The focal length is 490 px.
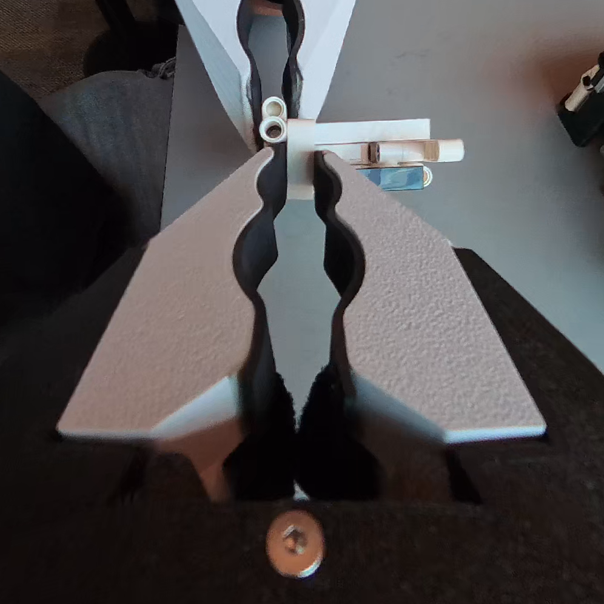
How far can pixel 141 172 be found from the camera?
39.7 cm

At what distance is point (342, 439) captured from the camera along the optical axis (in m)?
0.199

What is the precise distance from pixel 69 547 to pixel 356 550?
29mm

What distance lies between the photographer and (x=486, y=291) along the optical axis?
0.284 feet

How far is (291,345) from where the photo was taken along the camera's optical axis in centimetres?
21.4

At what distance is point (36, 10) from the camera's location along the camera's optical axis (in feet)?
3.672

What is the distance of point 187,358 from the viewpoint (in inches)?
3.03

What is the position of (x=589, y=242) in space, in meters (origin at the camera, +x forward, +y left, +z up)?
(0.219, -0.130, 0.030)

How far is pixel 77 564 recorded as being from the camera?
2.14 inches

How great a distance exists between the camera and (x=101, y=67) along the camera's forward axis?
1.016m

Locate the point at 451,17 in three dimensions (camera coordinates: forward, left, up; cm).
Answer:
(24.5, -8.4, 16.0)

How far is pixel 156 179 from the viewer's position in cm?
39.8

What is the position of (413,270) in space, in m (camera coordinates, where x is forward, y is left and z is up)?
(0.090, -0.021, 0.007)
